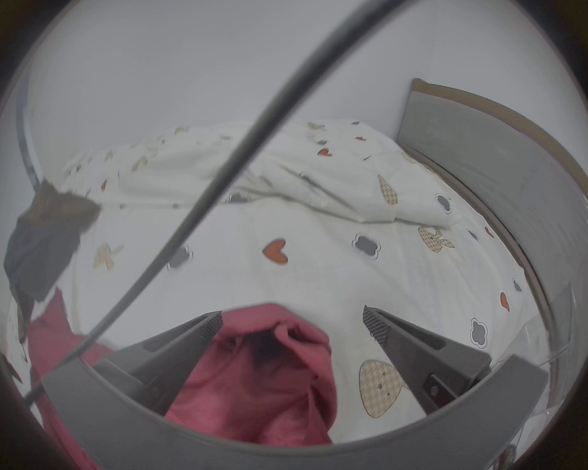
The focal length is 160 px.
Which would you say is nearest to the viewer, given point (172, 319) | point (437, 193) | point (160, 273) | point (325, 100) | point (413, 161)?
point (172, 319)

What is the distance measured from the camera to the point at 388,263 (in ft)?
0.679

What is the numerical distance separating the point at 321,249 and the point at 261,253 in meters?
0.084

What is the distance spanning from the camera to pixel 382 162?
0.319 metres

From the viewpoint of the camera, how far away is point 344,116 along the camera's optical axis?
2.156ft

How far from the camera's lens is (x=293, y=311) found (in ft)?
0.528

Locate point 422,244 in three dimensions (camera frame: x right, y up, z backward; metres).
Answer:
(0.230, -0.018, -0.234)

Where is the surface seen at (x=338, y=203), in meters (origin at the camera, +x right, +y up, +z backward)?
(0.074, 0.052, -0.254)

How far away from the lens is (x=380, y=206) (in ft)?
0.774

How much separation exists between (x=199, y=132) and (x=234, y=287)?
657mm

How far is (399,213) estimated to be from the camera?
0.243 meters

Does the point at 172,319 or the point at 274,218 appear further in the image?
the point at 274,218

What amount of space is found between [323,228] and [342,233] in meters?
0.030

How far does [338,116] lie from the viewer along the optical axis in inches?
25.72

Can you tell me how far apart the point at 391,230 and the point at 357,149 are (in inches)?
11.17

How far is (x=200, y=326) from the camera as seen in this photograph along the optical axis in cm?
6.8

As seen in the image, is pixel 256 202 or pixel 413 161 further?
pixel 413 161

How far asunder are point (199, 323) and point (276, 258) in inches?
5.58

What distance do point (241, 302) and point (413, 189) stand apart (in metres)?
0.342

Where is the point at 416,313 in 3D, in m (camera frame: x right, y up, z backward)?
(0.152, -0.097, -0.154)

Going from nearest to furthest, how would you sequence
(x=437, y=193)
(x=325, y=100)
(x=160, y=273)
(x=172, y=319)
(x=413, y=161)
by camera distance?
1. (x=172, y=319)
2. (x=160, y=273)
3. (x=437, y=193)
4. (x=413, y=161)
5. (x=325, y=100)

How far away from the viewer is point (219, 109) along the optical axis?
544 millimetres

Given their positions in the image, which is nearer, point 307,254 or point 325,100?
point 307,254
